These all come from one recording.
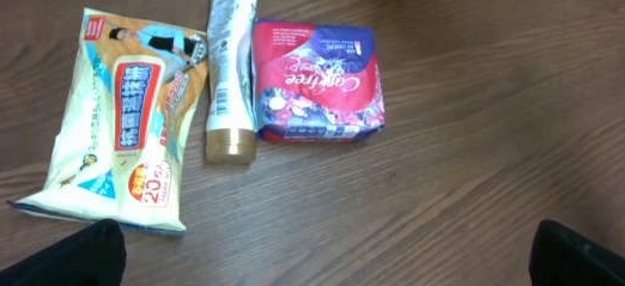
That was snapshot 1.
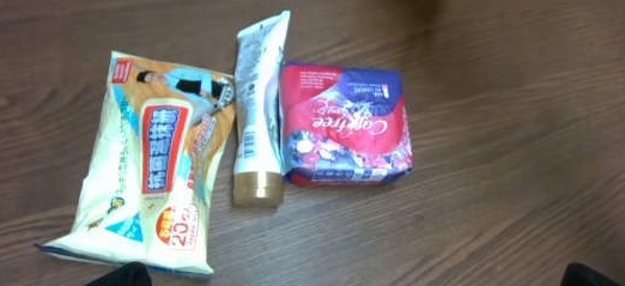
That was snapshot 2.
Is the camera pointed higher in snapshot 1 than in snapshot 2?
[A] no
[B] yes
A
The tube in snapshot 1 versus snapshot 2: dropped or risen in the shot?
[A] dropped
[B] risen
B
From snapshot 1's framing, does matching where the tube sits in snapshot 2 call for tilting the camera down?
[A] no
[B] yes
A
